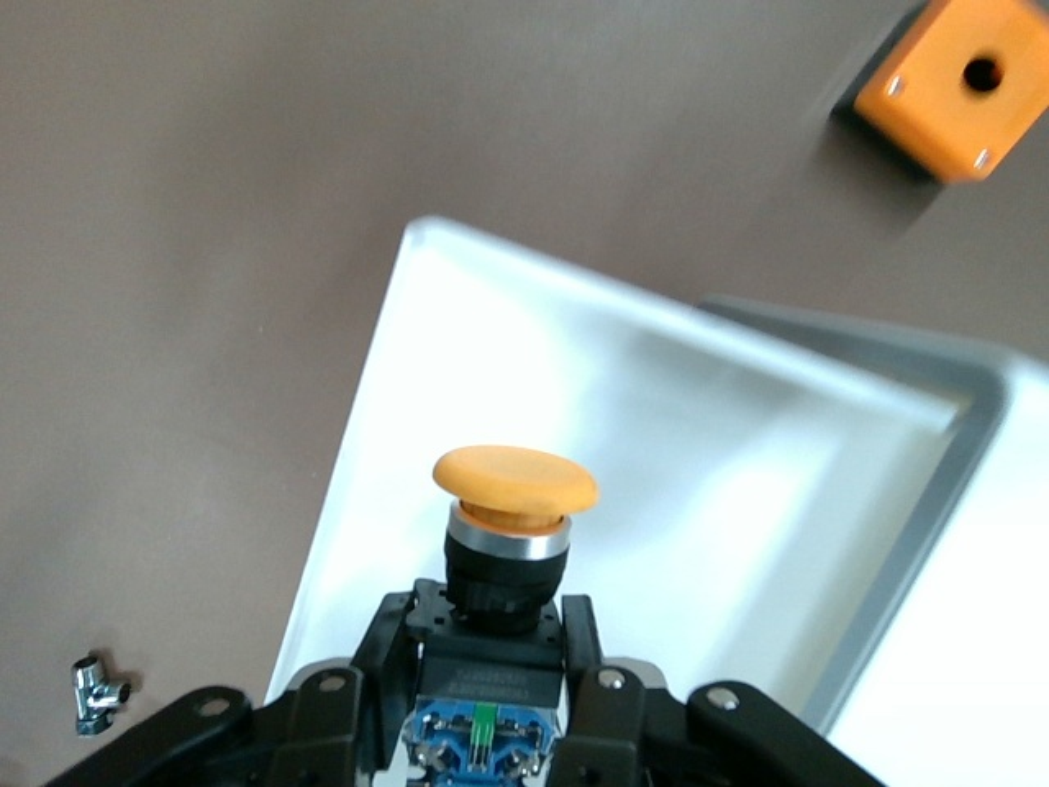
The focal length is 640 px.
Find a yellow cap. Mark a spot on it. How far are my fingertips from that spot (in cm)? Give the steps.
Where the fingertips would meet: at (486, 627), depth ~ 16.4 cm
Yellow cap: at (518, 491), depth ~ 13.7 cm
Forward = object depth - fingertip depth = 13.7 - 16.4 = -2.7 cm
Right of the fingertips ~ 0.9 cm
Down from the fingertips ~ -3.9 cm
Straight-line distance = sqrt(forward**2 + right**2 + down**2) = sqrt((-2.7)**2 + 0.9**2 + (-3.9)**2) = 4.8 cm
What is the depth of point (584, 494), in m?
0.14
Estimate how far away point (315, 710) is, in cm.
10.8
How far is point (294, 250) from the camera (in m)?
0.42
